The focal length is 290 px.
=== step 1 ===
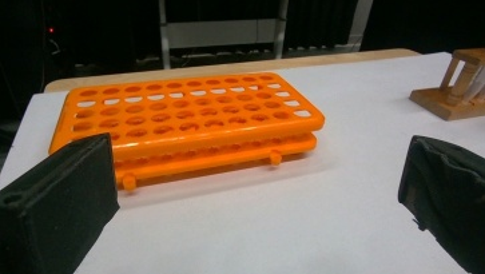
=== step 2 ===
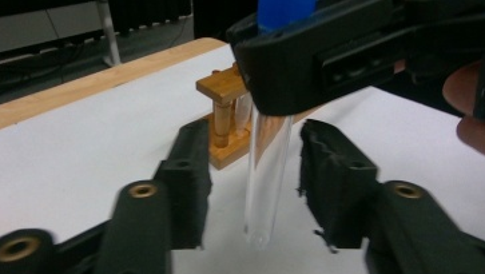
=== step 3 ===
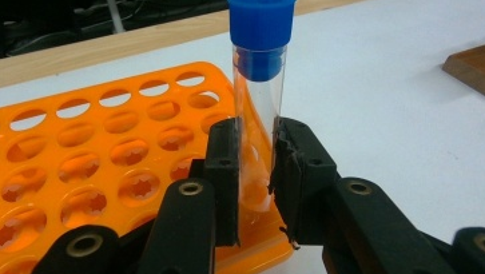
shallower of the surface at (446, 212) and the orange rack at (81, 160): The orange rack at (81, 160).
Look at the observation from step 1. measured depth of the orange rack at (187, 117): 11.1 inches.
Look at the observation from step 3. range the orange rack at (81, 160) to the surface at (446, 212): 7.8 inches.
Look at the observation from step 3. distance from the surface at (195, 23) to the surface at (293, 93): 8.0 inches.
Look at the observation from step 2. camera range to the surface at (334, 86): 3.2 inches.
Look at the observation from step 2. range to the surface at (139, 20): 87.3 inches.
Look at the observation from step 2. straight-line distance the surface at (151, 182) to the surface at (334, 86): 2.2 inches.
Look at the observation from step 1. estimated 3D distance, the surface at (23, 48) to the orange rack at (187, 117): 49.4 inches.
